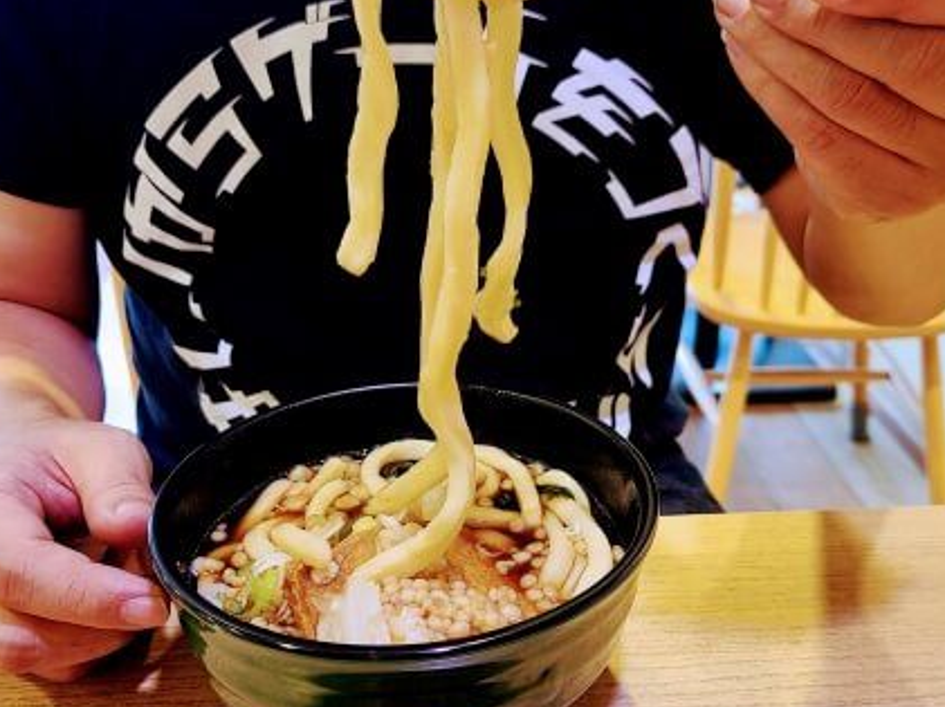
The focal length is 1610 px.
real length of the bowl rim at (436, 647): 14 centimeters
